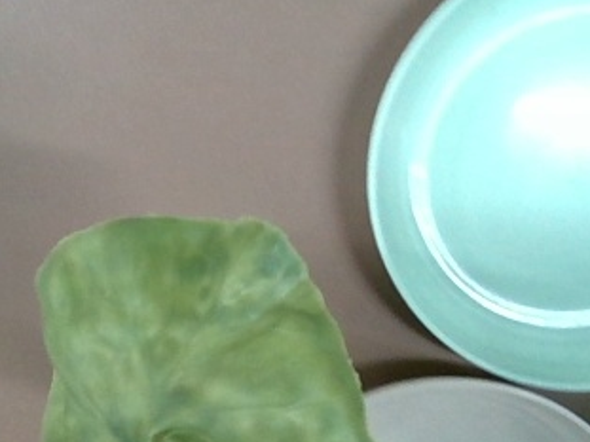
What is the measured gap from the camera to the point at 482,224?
0.345 meters

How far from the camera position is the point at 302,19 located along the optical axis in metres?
0.334

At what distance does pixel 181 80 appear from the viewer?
33.6cm

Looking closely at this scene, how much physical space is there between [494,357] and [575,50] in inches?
5.49

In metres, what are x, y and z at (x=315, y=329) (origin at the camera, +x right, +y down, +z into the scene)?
(0.004, 0.023, 0.156)

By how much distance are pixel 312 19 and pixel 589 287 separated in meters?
0.176

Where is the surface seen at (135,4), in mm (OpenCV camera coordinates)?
(-72, -97, 328)

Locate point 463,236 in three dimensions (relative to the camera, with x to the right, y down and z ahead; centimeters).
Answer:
(7.6, 0.7, 34.5)

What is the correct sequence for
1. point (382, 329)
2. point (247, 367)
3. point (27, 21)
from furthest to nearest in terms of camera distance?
point (382, 329), point (27, 21), point (247, 367)

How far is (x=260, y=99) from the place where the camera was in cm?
33.9

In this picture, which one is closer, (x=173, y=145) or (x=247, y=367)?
(x=247, y=367)

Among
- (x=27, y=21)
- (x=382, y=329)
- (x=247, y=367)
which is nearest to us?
(x=247, y=367)

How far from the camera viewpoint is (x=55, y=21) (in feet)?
1.076

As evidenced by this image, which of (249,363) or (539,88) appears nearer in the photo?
(249,363)

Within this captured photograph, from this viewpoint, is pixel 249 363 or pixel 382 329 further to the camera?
pixel 382 329

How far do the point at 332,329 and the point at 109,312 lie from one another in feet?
0.157

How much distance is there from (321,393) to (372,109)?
0.689 feet

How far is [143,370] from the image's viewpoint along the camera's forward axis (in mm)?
148

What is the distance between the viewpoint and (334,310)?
35.9cm

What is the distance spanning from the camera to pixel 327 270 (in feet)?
1.166

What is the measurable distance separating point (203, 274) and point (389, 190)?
188mm

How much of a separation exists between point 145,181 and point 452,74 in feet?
0.478

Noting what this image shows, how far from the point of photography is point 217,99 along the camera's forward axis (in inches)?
13.32
